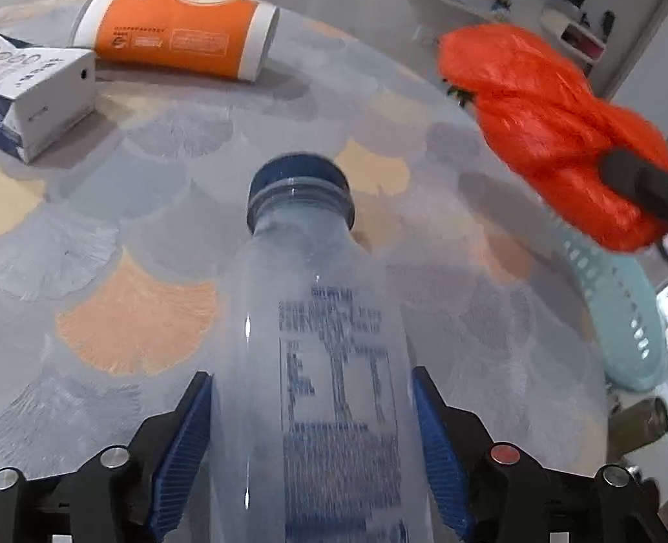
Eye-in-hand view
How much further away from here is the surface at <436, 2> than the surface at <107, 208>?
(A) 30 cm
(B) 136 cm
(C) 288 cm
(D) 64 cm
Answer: B
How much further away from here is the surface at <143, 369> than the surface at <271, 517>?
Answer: 4 cm
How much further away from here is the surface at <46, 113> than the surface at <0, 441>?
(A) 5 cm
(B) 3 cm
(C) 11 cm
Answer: A
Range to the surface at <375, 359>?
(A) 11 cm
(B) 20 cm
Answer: A
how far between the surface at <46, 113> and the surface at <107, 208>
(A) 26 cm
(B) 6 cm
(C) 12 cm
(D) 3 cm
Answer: B
